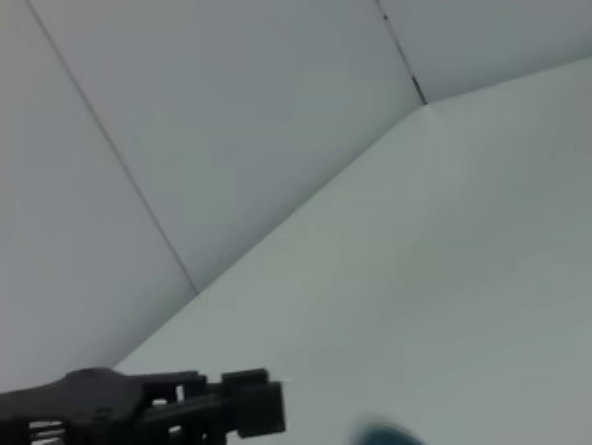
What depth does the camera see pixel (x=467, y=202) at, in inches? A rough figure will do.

34 in.

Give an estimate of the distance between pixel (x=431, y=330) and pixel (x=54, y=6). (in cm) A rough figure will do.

49 cm.

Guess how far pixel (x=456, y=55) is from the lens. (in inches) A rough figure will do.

47 in.

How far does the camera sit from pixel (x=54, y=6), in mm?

973 mm.

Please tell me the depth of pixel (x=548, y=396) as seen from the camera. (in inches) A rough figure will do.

21 in.

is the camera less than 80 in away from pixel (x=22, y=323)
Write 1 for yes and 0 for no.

1

